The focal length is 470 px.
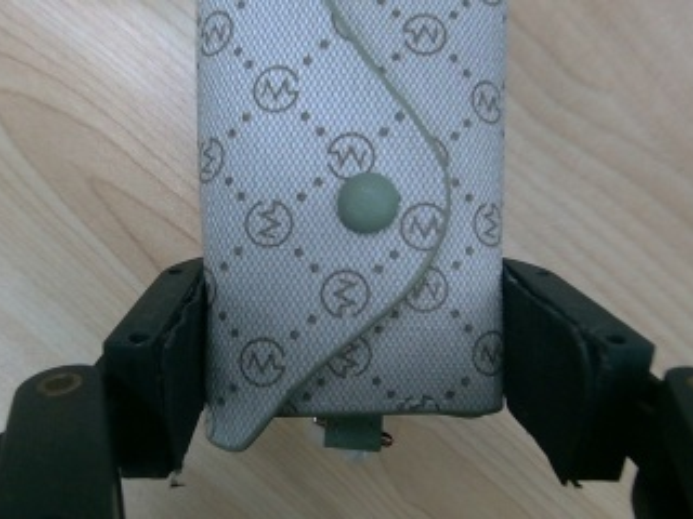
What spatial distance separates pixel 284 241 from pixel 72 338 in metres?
0.098

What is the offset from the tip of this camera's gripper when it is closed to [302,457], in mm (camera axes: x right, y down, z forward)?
(-14, 52, 30)

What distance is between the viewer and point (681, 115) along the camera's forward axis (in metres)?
0.164

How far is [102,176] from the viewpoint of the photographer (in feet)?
0.442

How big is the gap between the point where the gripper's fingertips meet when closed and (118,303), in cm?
7.2

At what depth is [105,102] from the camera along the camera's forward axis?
5.30 inches

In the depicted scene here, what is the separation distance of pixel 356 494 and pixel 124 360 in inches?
4.25

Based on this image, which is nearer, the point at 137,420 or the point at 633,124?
the point at 137,420

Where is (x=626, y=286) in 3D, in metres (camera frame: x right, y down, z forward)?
(0.091, 0.009, 0.159)

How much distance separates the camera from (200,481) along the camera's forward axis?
0.138m

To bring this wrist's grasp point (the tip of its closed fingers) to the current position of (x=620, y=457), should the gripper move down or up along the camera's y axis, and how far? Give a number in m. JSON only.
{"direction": "down", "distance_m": 0.020}

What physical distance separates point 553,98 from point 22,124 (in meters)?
0.165

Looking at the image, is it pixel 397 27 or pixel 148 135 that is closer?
pixel 397 27

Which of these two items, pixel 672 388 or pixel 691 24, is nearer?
pixel 672 388

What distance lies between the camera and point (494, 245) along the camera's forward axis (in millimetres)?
79

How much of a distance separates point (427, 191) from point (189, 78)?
0.100m

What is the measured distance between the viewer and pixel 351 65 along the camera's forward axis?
0.072 metres

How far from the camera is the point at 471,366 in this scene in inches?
3.05

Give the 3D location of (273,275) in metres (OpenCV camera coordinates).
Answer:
(-0.011, 0.002, 0.072)

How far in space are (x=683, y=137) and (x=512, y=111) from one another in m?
0.059

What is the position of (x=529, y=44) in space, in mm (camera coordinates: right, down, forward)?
(59, -69, 156)

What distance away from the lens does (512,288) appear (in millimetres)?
82

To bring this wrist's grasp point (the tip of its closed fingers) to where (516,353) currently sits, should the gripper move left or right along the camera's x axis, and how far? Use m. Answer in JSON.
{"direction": "right", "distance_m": 0.028}

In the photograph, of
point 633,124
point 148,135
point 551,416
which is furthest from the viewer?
point 633,124

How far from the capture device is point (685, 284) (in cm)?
16.2

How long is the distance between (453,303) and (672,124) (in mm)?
136

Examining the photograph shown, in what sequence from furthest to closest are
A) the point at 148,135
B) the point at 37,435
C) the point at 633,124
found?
the point at 633,124, the point at 148,135, the point at 37,435
